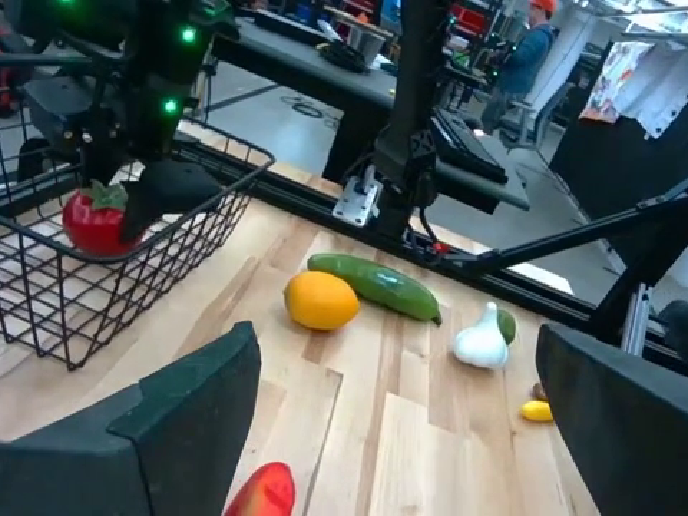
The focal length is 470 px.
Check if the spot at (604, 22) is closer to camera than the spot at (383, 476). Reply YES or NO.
NO
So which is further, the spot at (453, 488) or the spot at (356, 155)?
spot at (356, 155)
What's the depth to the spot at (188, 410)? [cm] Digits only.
7.2
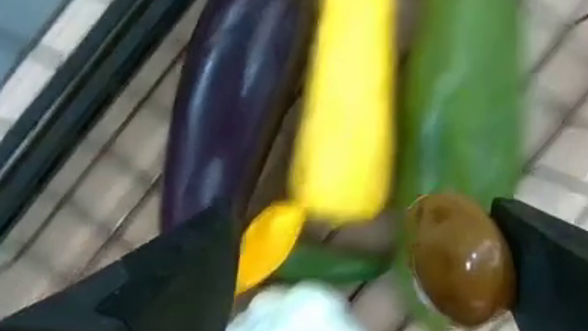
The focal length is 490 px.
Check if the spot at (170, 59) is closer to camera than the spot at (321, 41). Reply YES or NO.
NO
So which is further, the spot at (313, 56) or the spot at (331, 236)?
spot at (331, 236)
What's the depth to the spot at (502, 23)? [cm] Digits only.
17.1
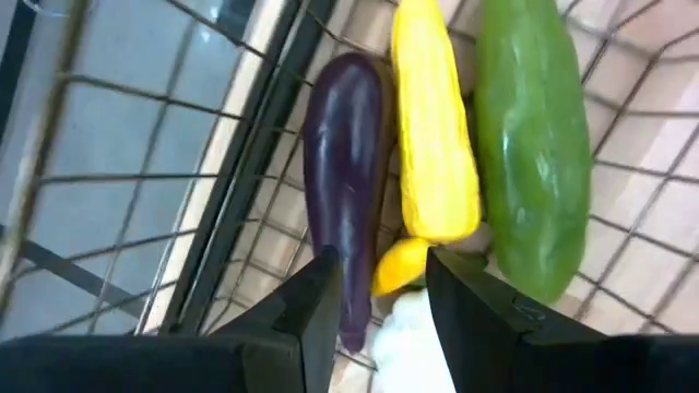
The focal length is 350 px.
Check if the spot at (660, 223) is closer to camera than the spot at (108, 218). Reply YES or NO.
YES
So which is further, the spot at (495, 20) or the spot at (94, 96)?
spot at (94, 96)
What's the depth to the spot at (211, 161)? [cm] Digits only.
19.3
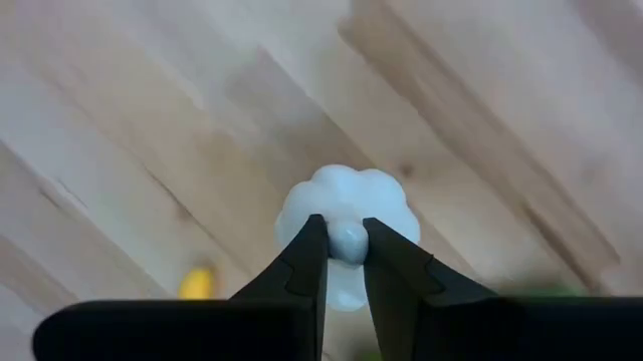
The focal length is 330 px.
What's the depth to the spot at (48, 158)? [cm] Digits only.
17.5
